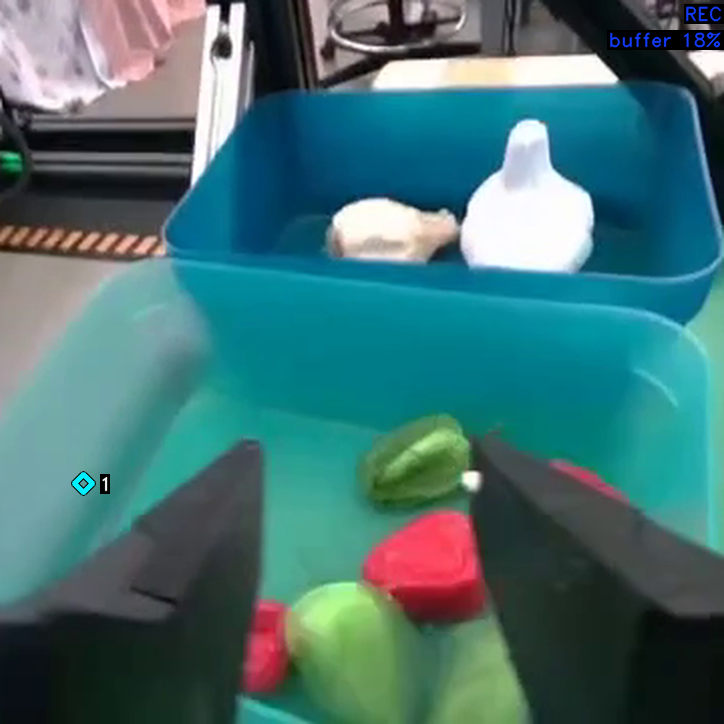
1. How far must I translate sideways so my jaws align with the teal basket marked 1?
Maybe 81 mm to the left.
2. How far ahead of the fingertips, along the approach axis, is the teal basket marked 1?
I'd say 94 mm.
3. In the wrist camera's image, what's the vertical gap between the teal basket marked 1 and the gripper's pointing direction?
Moving 59 mm down aligns it.
